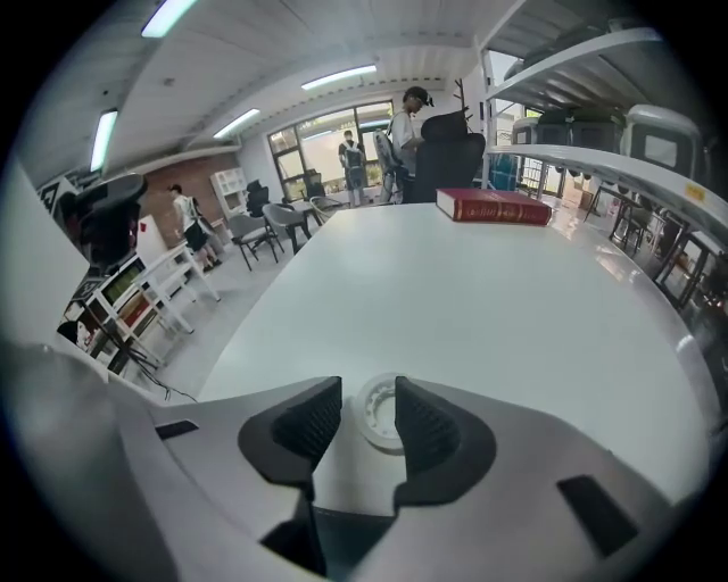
checking depth order, the spot at pixel x=309, y=305 or the spot at pixel x=445, y=201 nearer the camera?
The spot at pixel x=309, y=305.
From where this photo was taken, how far away is the red book at x=493, y=206? Measure in millimetres.
About 314 millimetres.
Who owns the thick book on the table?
I can't tell who owns the book from the photo.
Could you estimate how far the spot at pixel x=473, y=297 is from the camera? Measure in millimetres.
About 184 millimetres.
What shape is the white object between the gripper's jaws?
Round, like a ring
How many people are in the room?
Three people are visible in the room.
